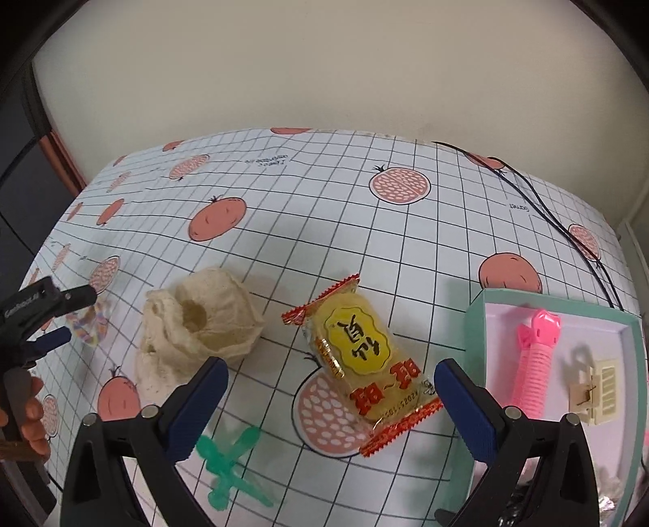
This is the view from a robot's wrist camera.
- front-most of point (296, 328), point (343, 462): Point (343, 462)
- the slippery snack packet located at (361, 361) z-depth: 0.126 meters
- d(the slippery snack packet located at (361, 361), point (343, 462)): 0.065 meters
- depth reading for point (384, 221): 0.213 meters
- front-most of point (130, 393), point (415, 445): Point (415, 445)
